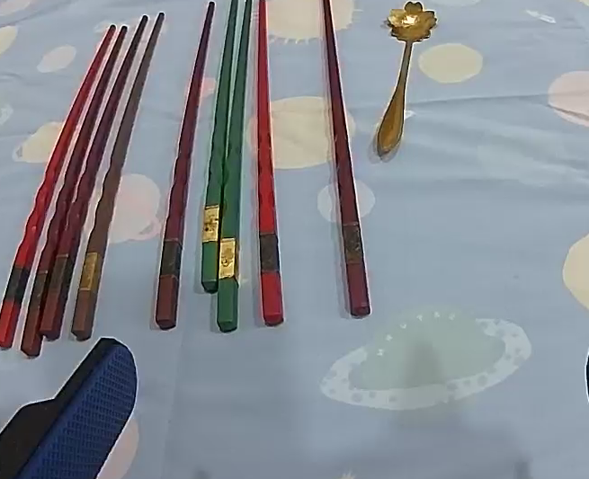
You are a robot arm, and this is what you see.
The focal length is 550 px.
Estimate the distance between the camera and point (229, 302). Measure in mm. -> 214mm
Is point (575, 134) nearer to the camera than point (293, 31), or the other way round? -> Point (575, 134)
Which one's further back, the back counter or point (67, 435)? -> Back counter not visible
Give the pixel coordinates of the gold flower-bowl spoon. -> (404, 75)
